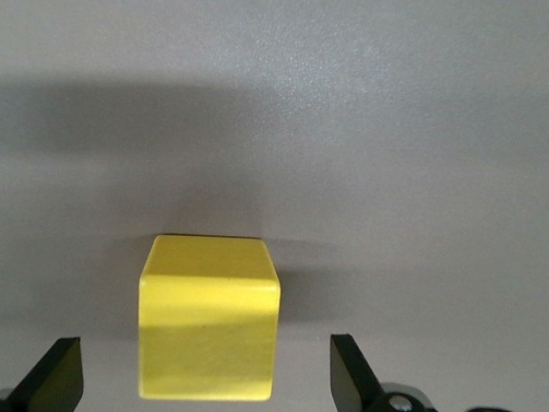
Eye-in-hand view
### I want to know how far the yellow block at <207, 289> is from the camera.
14.6 cm

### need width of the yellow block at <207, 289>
4.8 cm

